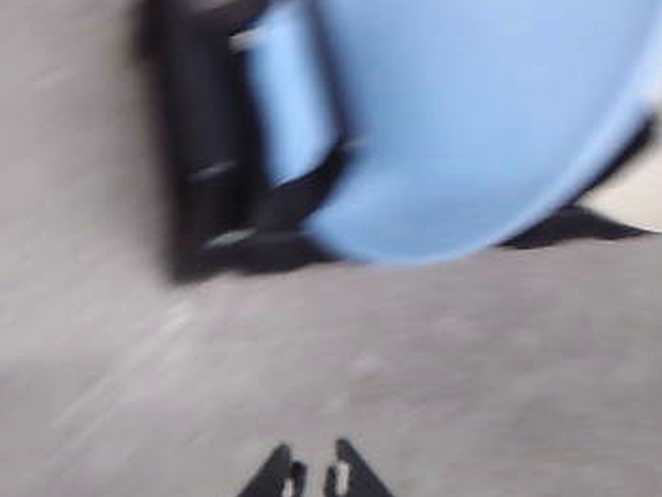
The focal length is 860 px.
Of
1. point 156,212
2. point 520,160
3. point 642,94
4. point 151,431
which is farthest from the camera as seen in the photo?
point 156,212

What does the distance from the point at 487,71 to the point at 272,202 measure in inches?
3.66

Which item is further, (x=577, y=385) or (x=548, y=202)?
(x=577, y=385)

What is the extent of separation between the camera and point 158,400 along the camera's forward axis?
315 mm

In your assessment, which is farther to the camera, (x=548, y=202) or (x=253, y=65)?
(x=253, y=65)

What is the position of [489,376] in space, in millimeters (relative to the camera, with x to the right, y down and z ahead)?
(66, 53, 358)

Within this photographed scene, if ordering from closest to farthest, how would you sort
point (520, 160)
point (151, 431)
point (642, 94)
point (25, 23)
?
point (642, 94)
point (520, 160)
point (151, 431)
point (25, 23)

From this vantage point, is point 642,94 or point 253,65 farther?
point 253,65

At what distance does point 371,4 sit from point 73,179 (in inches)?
5.58

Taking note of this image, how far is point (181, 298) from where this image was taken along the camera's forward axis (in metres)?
0.34

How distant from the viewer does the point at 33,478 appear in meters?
0.29

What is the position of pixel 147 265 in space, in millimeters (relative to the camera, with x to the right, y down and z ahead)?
(-72, 7, 339)

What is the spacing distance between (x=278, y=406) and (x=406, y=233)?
0.269ft

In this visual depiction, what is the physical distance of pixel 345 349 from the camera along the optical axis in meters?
0.35

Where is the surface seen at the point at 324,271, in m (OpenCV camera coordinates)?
(-0.003, 0.010, 0.360)

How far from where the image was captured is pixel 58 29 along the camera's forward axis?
0.38m

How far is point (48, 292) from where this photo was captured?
322 millimetres

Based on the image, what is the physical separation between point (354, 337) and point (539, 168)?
4.62 inches

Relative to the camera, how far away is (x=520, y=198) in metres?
0.27

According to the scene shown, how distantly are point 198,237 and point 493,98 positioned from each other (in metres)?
0.12

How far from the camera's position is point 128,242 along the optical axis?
13.43 inches

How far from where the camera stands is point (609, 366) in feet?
1.24

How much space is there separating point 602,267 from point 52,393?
248mm
